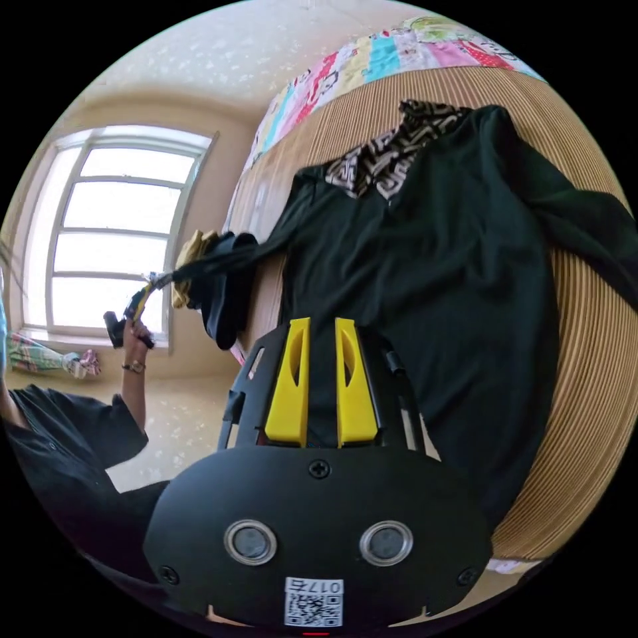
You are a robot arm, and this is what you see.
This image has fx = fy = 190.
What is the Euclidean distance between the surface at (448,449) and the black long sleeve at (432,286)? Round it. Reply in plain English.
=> I'd say 18cm.
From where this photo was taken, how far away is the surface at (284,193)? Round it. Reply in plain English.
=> Roughly 44cm.
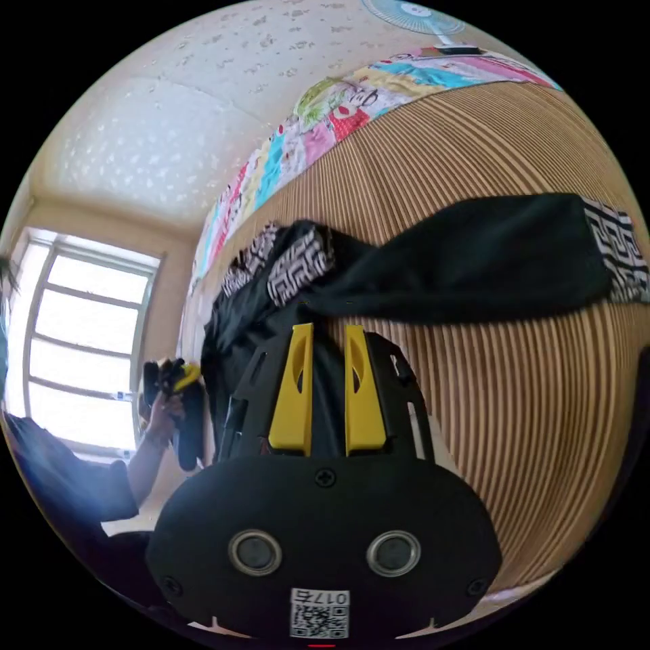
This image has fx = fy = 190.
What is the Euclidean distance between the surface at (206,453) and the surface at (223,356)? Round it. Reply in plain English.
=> I'd say 38cm.
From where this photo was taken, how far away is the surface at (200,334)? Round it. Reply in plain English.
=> Roughly 66cm.
